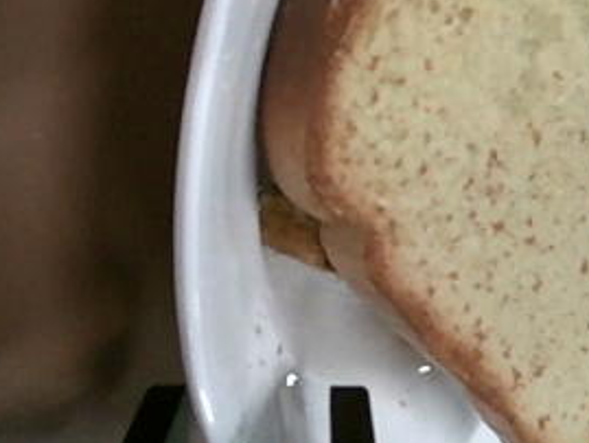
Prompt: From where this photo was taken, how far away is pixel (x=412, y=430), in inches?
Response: 8.1 in

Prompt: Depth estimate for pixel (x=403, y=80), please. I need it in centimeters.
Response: 13.0 cm

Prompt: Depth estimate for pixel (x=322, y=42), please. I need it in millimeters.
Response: 121 mm

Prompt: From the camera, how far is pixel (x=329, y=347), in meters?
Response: 0.180 m

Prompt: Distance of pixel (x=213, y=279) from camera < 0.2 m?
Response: Yep

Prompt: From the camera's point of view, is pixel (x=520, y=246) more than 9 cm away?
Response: Yep

